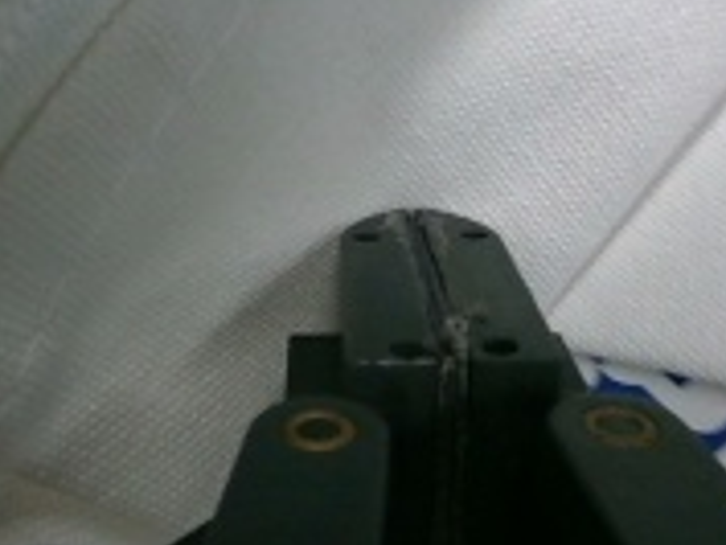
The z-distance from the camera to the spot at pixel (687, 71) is 12.2 centimeters.
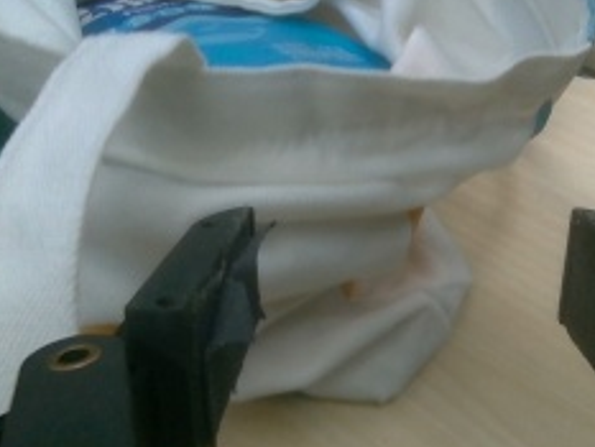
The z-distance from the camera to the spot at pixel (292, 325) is 20.0 centimeters.
